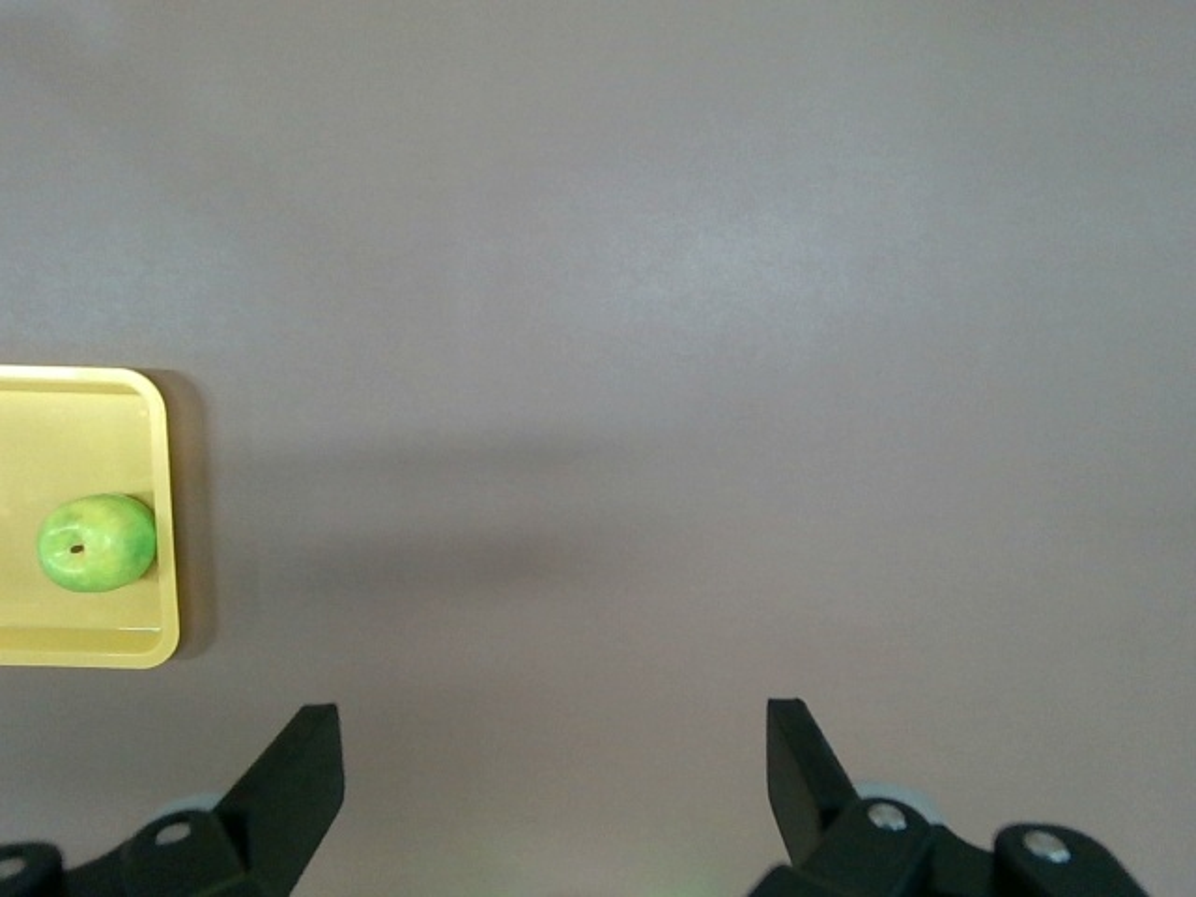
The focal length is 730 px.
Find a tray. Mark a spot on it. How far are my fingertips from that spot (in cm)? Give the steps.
Where the fingertips would meet: pixel (554, 714), depth ≈ 16.4 cm
Tray: pixel (81, 428), depth ≈ 62.6 cm
Forward = object depth - fingertip depth = 62.6 - 16.4 = 46.2 cm
Right of the fingertips ≈ -44.5 cm
Down from the fingertips ≈ -8.0 cm
Distance = √(forward² + right² + down²) = √(46.2² + (-44.5)² + (-8.0)²) = 64.6 cm
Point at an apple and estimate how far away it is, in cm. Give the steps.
Pixel: (98, 542)
Opposite edges: (97, 496), (97, 591)
Apparent size = 591 - 496 = 95 px
Actual size ≈ 7.7 cm
Distance from the camera = focal length × actual size / apparent size = 730 × 7.7 / 95 = 59.2 cm
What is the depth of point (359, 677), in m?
0.661
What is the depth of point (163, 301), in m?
0.613
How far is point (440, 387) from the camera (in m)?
0.619
